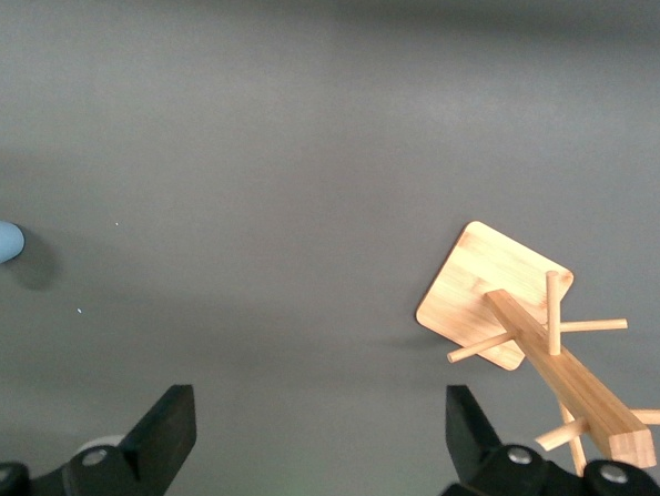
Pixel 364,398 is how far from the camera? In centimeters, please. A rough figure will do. 62
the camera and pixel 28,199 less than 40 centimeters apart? no
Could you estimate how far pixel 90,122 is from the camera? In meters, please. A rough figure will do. 0.61
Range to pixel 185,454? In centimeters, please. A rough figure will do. 14
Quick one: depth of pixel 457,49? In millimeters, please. 541
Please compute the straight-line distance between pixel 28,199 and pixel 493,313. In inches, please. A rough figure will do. 27
